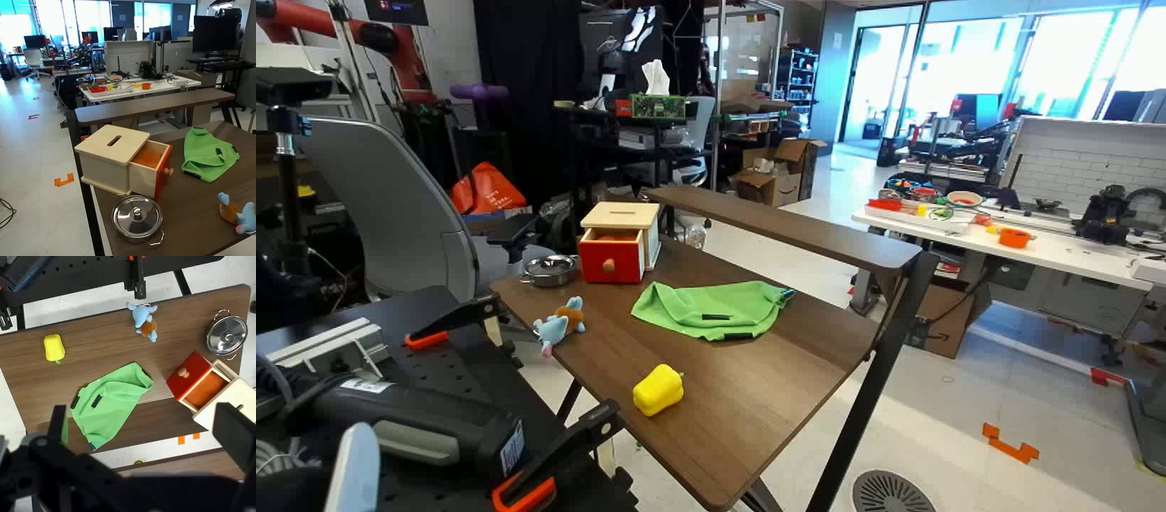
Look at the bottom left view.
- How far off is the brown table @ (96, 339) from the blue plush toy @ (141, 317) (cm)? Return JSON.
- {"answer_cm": 12.6}
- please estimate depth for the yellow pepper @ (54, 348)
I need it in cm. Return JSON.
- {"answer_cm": 62.8}
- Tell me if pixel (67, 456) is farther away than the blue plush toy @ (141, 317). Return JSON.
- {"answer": false}
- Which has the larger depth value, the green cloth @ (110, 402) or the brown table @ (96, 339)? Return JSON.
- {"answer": "green cloth"}
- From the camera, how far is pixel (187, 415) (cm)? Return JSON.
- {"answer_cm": 86.0}
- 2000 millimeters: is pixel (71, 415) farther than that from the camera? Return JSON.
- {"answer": false}
